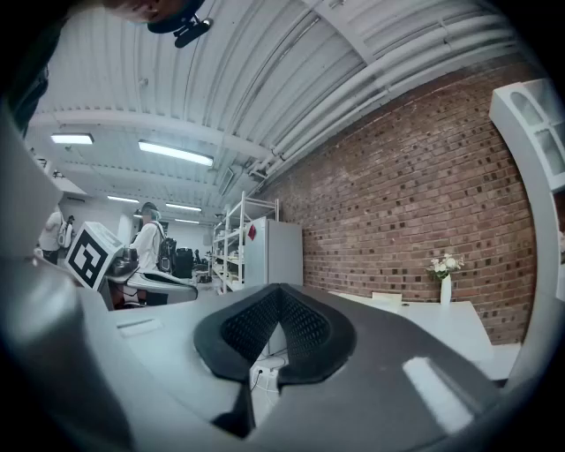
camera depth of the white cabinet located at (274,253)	53.6 inches
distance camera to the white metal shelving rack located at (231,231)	94.2 inches
